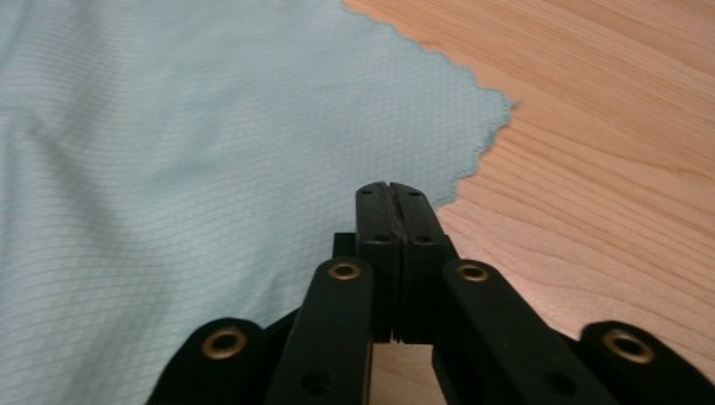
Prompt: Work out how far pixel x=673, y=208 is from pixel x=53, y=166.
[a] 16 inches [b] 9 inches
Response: [b]

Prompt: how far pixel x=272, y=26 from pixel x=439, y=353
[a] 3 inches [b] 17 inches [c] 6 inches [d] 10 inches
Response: [c]

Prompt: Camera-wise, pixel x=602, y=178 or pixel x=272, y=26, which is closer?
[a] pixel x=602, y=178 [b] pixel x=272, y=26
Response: [a]

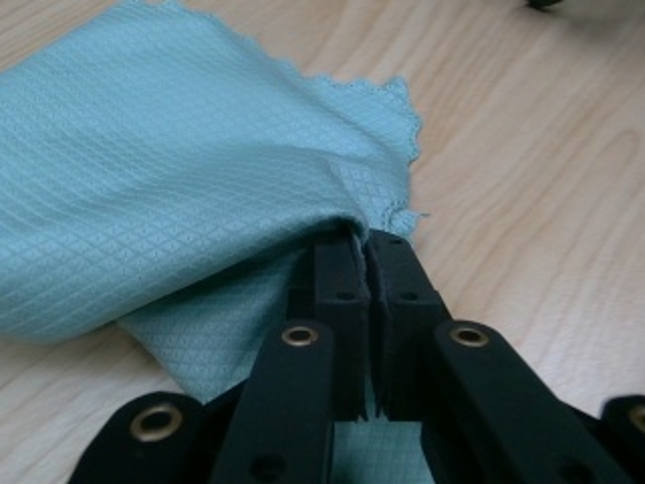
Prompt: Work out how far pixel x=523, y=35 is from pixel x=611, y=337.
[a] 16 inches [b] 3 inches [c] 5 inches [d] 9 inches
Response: [c]

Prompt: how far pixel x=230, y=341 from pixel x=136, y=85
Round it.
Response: 3 inches

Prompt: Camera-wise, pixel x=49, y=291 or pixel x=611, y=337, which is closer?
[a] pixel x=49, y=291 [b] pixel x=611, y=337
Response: [a]

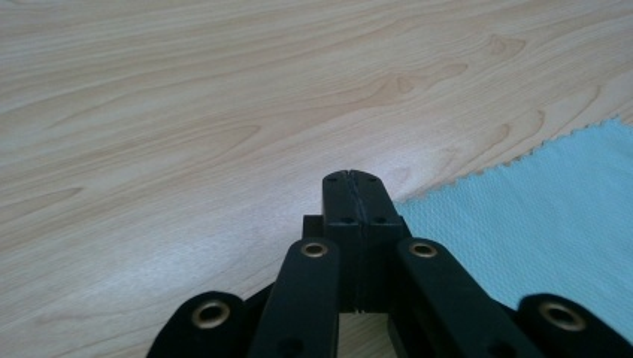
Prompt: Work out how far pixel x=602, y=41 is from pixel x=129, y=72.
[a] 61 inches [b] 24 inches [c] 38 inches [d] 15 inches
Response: [d]

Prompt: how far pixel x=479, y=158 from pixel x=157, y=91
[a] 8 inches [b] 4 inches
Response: [a]

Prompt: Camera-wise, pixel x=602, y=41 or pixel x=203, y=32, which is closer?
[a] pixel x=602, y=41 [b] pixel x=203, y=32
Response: [b]

